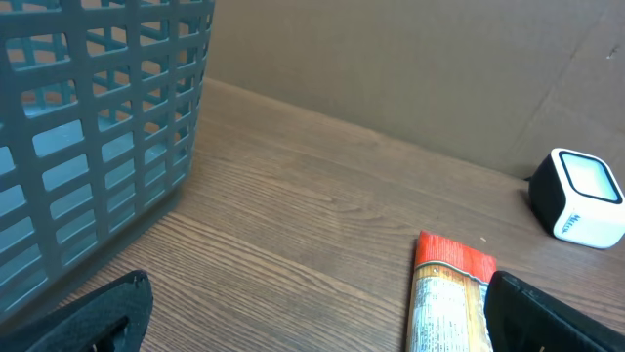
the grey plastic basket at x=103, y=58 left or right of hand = left
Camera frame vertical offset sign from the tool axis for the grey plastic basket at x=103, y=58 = up
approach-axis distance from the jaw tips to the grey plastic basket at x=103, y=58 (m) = 0.11
